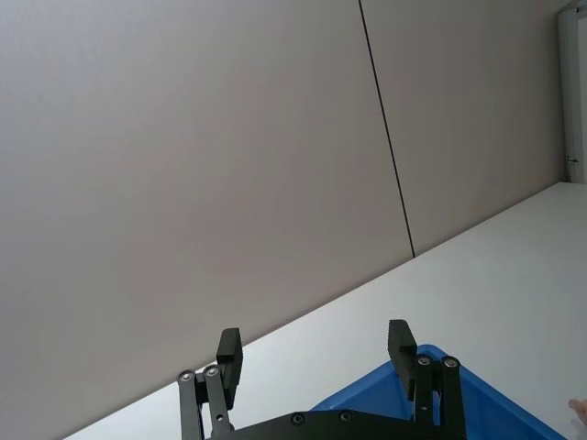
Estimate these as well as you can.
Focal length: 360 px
which one closer to camera, point 38,373 or point 424,272? Answer: Point 38,373 sits closer.
How far does point 527,377 lie from the point of view of this shot? In centimeters, please. Answer: Maybe 38.7 cm.
How far does point 293,372 lie from the point of view of this shot? In centimeters, please. Answer: Its depth is about 48.5 cm.
